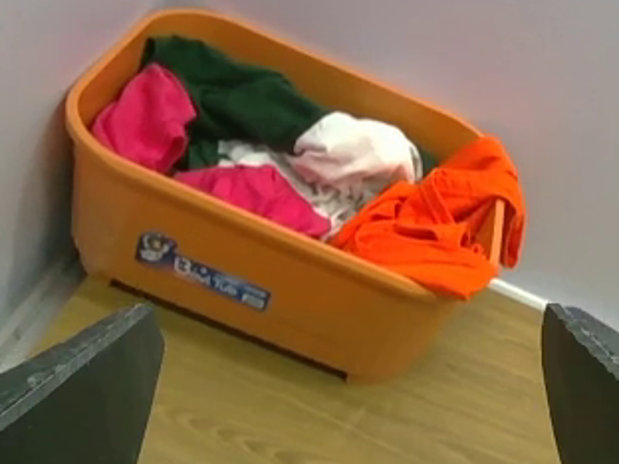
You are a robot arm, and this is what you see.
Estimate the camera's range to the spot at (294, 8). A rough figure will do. 0.79 metres
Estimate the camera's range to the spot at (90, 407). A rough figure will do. 0.12 metres
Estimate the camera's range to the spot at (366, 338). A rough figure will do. 0.67 metres
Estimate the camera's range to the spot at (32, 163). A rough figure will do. 0.65 metres
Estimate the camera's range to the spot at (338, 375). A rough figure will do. 0.73 metres
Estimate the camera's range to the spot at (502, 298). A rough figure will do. 0.88 metres
